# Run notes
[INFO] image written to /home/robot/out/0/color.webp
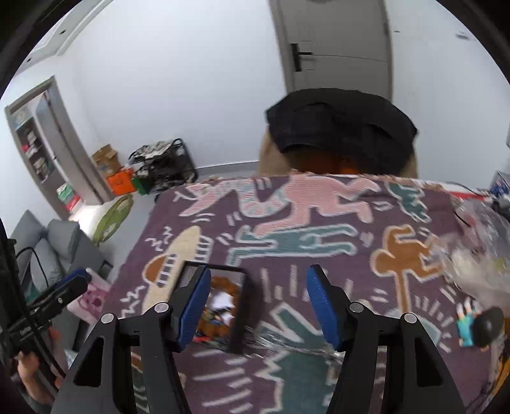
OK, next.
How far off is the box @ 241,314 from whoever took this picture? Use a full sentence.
The z-distance from the camera to the box @ 241,314 is 23.6 centimeters.

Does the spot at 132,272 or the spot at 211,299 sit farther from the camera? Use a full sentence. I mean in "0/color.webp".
Comparing the spot at 211,299 and the spot at 132,272, the more distant object is the spot at 132,272.

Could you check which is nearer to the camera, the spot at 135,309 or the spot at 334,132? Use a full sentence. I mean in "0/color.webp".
Depth-wise, of the spot at 135,309 and the spot at 334,132, the nearer is the spot at 135,309.

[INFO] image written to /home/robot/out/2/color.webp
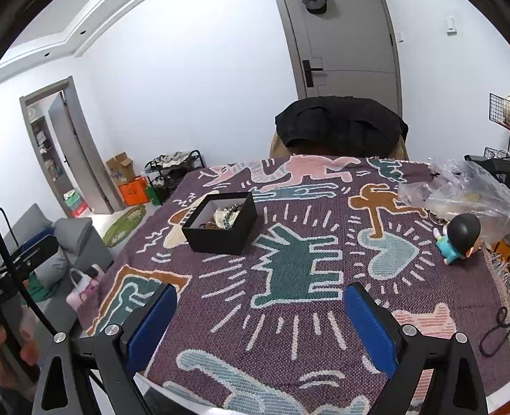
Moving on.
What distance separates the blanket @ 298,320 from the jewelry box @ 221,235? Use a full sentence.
In the real scene, the blanket @ 298,320 and the jewelry box @ 221,235 are separated by 18.3 centimeters, point to point.

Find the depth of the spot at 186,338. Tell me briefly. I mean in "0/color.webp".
The depth of the spot at 186,338 is 6.9 centimeters.

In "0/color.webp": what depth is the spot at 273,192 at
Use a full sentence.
Looking through the camera, the spot at 273,192 is about 43.4 centimeters away.

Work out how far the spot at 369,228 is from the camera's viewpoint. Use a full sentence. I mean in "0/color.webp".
The spot at 369,228 lies at roughly 33.1 centimeters from the camera.

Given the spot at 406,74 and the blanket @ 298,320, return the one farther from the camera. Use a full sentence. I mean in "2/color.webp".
Looking at the spot at 406,74 and the blanket @ 298,320, the one further back is the spot at 406,74.

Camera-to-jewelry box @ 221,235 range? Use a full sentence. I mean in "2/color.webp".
Relative to the camera, the jewelry box @ 221,235 sits at a depth of 35.1 centimeters.

